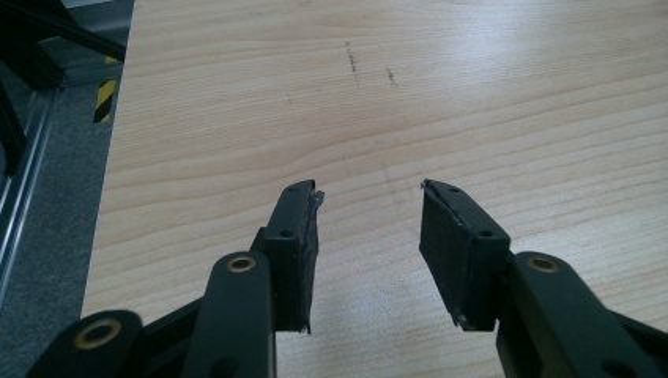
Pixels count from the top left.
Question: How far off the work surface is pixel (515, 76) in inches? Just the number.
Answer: 0.0

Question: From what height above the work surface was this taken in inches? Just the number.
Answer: 5.8

